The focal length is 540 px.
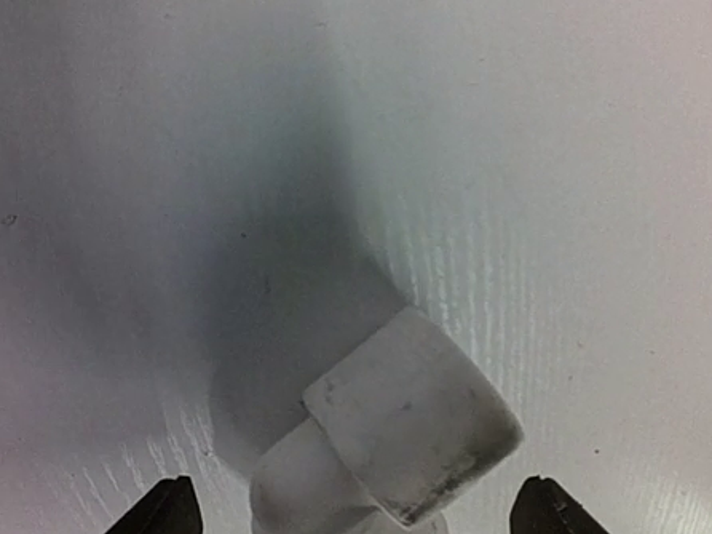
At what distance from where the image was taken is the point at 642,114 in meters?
0.134

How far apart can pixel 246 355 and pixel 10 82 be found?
0.239 ft

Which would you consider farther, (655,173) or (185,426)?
(655,173)

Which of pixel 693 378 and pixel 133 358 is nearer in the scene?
pixel 133 358

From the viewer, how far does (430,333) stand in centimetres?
10.1

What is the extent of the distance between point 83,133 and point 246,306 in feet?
0.155

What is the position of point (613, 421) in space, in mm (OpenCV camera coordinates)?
(85, 52, 162)

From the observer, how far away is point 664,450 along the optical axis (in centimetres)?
18.1

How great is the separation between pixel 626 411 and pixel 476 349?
0.074 meters

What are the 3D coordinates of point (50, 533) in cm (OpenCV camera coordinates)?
(-7.4, 6.6, 10.8)

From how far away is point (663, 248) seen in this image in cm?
15.0

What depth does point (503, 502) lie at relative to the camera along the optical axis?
154 millimetres

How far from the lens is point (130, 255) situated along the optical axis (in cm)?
10.0

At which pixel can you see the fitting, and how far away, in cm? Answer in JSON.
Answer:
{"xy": [387, 464], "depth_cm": 9.1}

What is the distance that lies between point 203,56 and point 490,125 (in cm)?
6.5

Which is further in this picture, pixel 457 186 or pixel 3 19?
pixel 457 186

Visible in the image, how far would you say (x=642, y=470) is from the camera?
179mm

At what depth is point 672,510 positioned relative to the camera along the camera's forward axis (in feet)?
0.657
